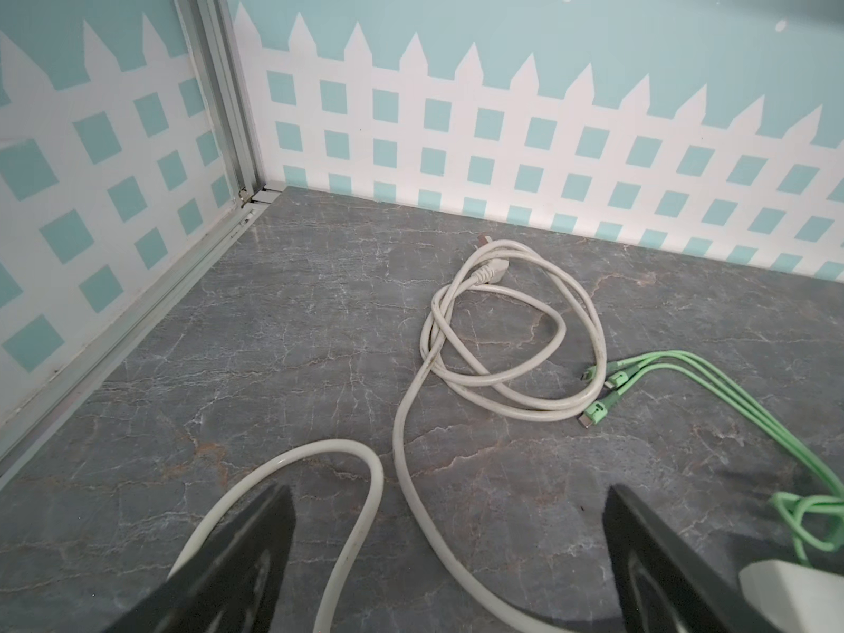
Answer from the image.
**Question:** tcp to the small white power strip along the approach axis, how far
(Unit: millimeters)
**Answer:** ~26 millimeters

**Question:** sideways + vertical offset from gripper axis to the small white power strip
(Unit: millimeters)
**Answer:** right: 171 millimeters, down: 102 millimeters

